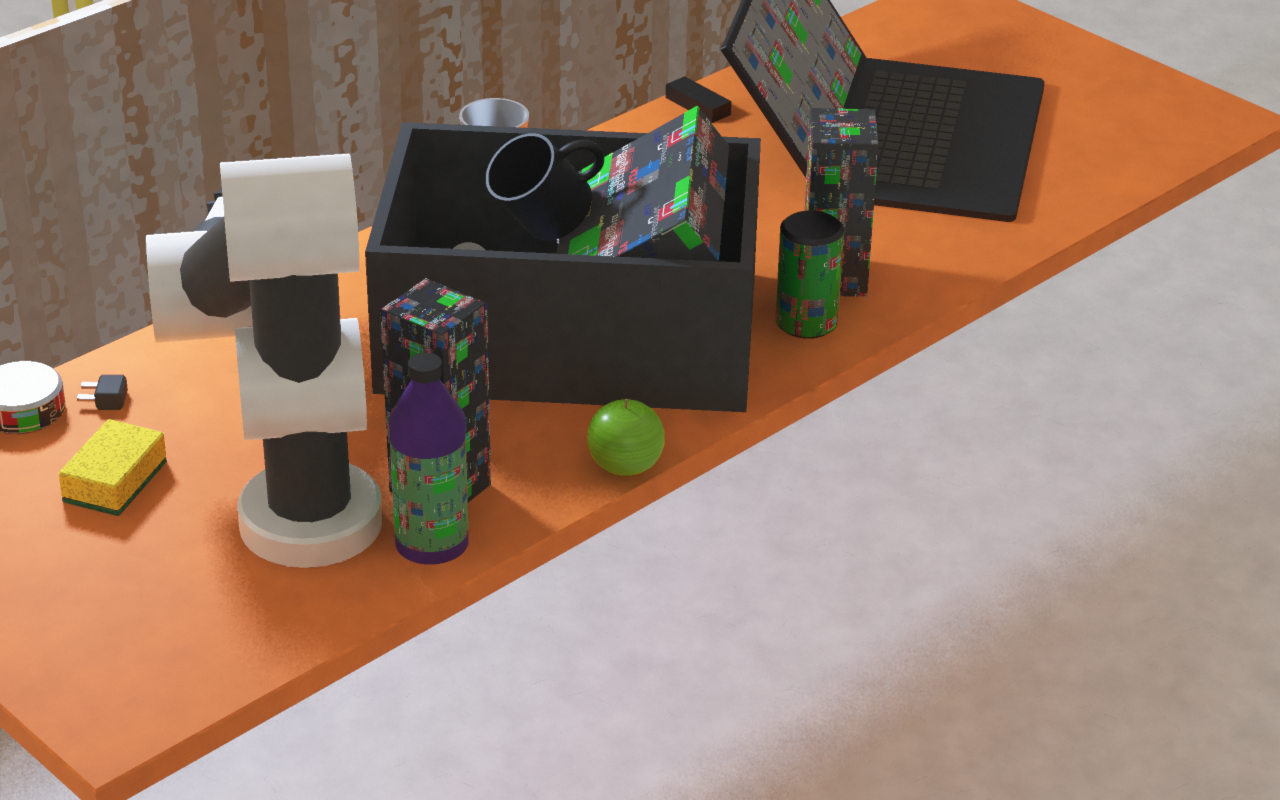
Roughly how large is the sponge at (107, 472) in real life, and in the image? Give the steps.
Real span ≈ 10.3 cm
Edge pixels: (78, 505), (147, 428)
Span in the image = √((147 − 78)² + (505 − 428)²) = 103 px
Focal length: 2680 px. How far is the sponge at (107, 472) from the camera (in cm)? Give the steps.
Distance = focal length × real span ÷ span in the image = 2680 × 10.3 ÷ 103 = 268.0 cm
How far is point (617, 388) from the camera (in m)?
2.695
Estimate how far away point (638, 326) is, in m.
2.651
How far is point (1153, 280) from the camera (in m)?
4.182
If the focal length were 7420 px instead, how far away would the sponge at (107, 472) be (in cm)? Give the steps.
Distance = focal length × real span ÷ span in the image = 7420 × 10.3 ÷ 103 = 742.0 cm
